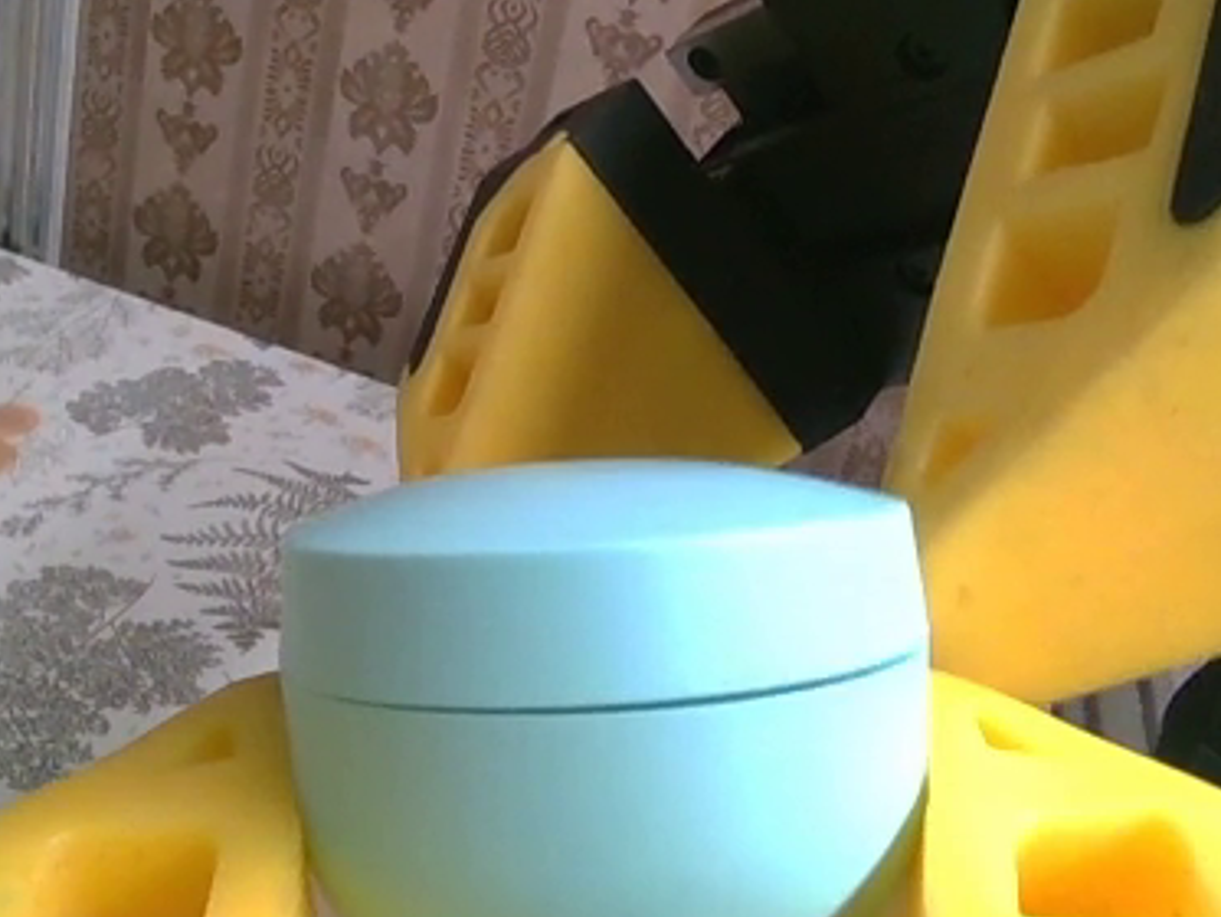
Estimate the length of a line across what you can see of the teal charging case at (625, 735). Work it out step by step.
Physical size ≈ 3.5 cm
Edges: (292, 735), (924, 735)
Size in pixels = 924 - 292 = 632 px
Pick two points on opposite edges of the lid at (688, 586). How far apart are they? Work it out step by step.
Physical size ≈ 3.5 cm
Edges: (286, 586), (918, 586)
Size in pixels = 918 - 286 = 632 px
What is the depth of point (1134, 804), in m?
0.07
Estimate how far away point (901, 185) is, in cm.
17.1
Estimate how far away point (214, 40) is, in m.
0.84
